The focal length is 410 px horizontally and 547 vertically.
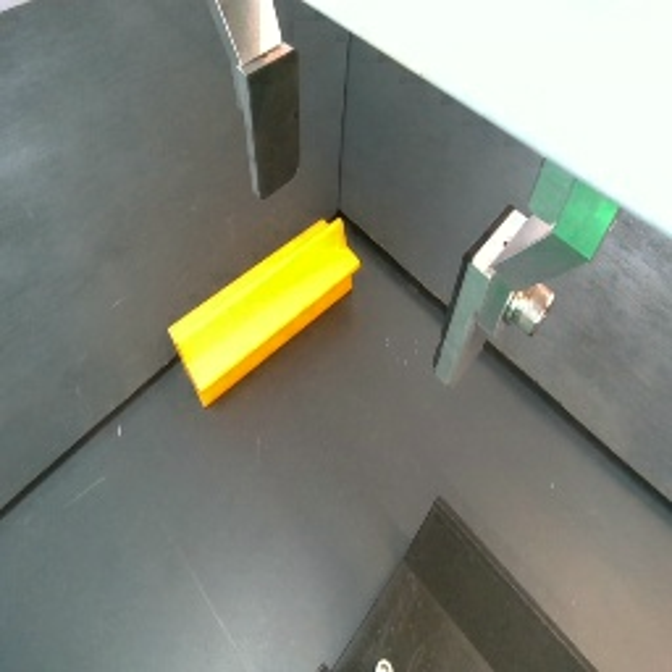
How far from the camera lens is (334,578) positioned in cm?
26.5

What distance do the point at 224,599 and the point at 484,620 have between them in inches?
6.22

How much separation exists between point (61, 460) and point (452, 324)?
0.30 metres

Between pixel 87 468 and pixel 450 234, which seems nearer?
pixel 87 468

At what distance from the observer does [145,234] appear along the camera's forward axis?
31.7cm

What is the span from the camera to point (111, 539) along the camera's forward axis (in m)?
0.28

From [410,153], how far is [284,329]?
0.542 feet

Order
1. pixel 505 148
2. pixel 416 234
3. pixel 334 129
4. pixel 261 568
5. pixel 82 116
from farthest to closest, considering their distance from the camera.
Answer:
pixel 334 129, pixel 416 234, pixel 505 148, pixel 82 116, pixel 261 568

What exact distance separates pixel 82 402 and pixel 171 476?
7.8cm

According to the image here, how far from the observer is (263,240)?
0.37 metres

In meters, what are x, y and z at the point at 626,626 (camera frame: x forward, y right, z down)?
(0.251, 0.184, 0.133)

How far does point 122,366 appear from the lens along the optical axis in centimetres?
31.3

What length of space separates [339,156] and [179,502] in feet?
0.91

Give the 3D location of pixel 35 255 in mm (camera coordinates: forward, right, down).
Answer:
(281, -202, -43)

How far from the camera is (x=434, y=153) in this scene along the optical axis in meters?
0.36

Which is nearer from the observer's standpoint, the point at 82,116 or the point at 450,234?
the point at 82,116

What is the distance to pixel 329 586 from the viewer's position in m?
0.26

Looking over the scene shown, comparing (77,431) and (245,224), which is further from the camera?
(245,224)

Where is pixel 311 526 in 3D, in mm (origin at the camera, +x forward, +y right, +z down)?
(280, -12, 96)

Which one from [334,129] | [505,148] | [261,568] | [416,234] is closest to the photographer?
[261,568]

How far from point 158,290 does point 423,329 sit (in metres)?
0.22

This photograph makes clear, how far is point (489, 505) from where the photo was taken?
28.5 centimetres

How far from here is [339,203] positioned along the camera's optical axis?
40.8 cm
